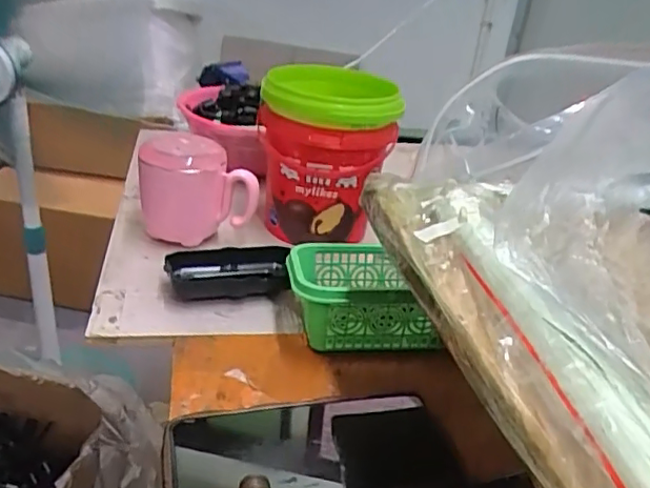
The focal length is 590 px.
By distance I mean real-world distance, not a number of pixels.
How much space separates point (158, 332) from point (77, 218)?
1.281 metres

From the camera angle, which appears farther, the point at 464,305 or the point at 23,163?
the point at 23,163

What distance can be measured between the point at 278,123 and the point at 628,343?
0.378 metres

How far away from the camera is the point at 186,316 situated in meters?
0.471

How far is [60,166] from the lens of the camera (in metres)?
1.698

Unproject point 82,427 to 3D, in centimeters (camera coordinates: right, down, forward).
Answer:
(-31.5, 23.9, 77.3)

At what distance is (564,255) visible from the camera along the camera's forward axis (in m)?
0.288

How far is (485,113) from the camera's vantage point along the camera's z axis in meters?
0.584

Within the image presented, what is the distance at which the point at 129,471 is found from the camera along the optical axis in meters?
0.640

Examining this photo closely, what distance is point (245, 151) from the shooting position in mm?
702

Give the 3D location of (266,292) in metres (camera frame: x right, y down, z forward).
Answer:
(-0.050, 0.042, 0.506)

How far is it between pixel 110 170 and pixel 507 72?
1.346 meters

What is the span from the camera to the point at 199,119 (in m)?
0.718

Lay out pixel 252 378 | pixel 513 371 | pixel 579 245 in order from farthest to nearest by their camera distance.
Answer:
pixel 252 378
pixel 579 245
pixel 513 371

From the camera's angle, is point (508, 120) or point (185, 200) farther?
point (508, 120)

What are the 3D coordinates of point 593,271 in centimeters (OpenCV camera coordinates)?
(12.9, 1.3, 28.5)

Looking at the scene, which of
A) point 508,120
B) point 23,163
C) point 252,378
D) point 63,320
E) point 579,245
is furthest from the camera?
point 63,320

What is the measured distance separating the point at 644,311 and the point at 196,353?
0.288 m

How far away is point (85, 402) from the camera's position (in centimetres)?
75.3

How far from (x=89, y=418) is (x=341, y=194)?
461mm

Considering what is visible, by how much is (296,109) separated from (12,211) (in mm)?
1282

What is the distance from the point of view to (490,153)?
1.527ft
